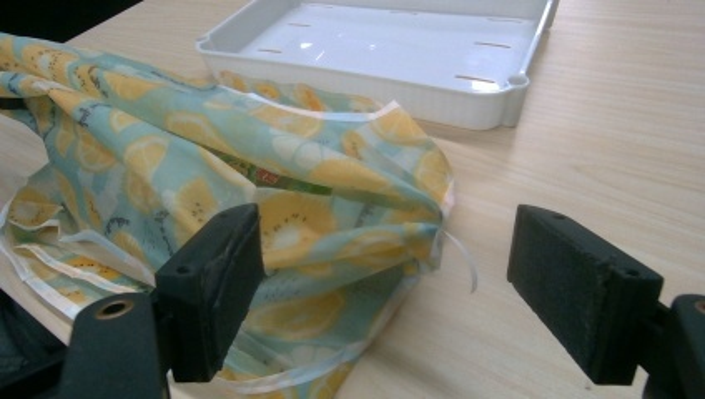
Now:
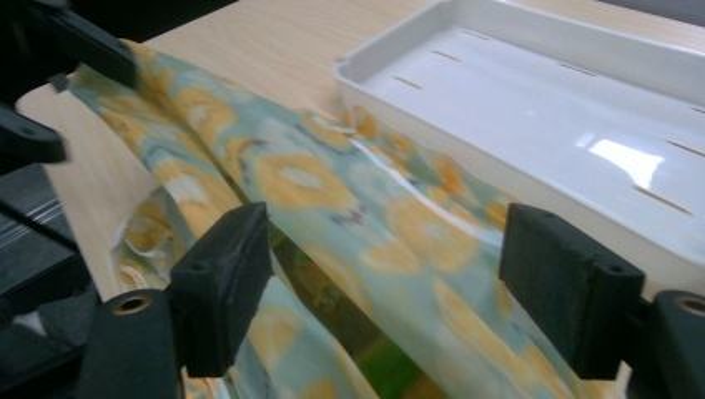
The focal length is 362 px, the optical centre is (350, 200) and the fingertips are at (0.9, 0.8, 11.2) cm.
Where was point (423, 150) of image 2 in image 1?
[284, 87]
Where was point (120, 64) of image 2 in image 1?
out of view
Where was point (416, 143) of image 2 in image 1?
[277, 84]
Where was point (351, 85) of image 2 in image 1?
[213, 54]
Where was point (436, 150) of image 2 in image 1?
[294, 82]
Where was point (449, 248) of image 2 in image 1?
[300, 127]
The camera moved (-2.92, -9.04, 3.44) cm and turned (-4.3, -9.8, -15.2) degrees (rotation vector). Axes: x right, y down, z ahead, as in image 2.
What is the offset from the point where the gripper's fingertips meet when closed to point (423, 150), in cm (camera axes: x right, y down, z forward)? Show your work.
Same point in image 1: (284, 87)
Lens distortion: small
Corrected for the turn = (284, 87) rotated by (4.3, 9.8, 15.2) degrees = (381, 52)
Shift in y = 52 − 150 = -98 px
Pixels from centre = 52 − 200 = -148 px
Depth = (focal length × move down − pixels from centre × move ahead) / shift = (362 × (-9.04) − (-148) × 3.44) / (-98) = (-3272.48 − (-509.12)) / (-98) = -2763.36 / (-98) = 28.2 cm
Right of the camera = (x − centre x) × depth / focal length = (423 − 350) × 28.2 / 362 = 5.7 cm
Down from the camera = (y − centre y) × depth / focal length = (150 − 200) × 28.2 / 362 = -3.9 cm
Offset = (right, down, depth) − fingertips = (5.7, -3.9, 28.2) − (0.9, 0.8, 11.2) = (4.8, -4.7, 17.0) cm
Between the fingers? no
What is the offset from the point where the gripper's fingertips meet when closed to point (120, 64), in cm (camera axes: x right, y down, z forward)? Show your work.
Same point in image 1: out of view, so can't triangulate
Depth ≈ 18.9 cm
Right of the camera ≈ -12.2 cm
Down from the camera ≈ -7.2 cm
Offset = (right, down, depth) − fingertips = (-12.2, -7.2, 18.9) − (0.9, 0.8, 11.2) = (-13.1, -8.0, 7.7) cm
Between the fingers? no
